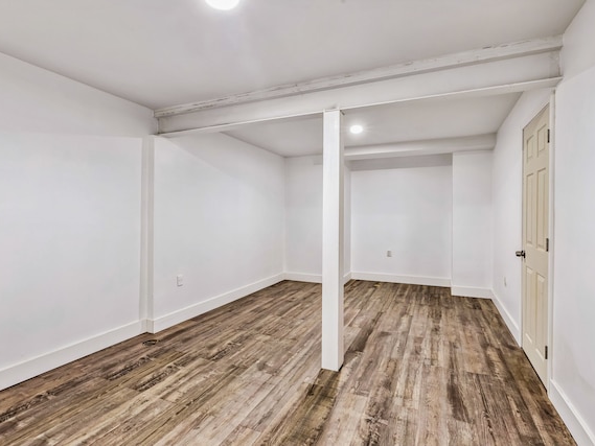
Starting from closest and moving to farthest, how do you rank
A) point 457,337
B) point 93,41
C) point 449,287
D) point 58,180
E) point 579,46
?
point 579,46 < point 93,41 < point 58,180 < point 457,337 < point 449,287

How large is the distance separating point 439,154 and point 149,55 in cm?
444

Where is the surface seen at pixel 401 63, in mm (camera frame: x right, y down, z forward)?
(766, -1181, 2232)

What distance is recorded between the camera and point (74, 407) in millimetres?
2056

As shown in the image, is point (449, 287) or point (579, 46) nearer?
point (579, 46)

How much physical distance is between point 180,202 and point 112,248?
2.92ft

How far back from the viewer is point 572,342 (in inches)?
67.6

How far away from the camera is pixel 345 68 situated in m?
2.34

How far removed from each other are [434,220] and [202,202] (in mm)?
3926

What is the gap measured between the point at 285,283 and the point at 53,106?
13.6 feet

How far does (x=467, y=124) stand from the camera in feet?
12.4

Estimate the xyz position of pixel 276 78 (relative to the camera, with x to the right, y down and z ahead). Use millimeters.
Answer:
(-170, -1195, 2533)

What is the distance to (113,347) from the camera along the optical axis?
2.98m

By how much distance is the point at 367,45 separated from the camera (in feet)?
6.64

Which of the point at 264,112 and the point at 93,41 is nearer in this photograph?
the point at 93,41

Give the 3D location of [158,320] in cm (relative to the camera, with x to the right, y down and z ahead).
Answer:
(-151, 106, 335)

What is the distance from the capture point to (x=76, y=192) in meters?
2.72

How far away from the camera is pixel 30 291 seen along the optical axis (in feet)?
7.97

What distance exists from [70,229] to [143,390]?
1.49 metres

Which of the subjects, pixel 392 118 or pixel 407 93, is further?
pixel 392 118

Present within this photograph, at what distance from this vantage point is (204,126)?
3.16 m

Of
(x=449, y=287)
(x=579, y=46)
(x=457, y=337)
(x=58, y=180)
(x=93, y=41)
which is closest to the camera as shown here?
(x=579, y=46)

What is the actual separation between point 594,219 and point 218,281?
3.87 meters
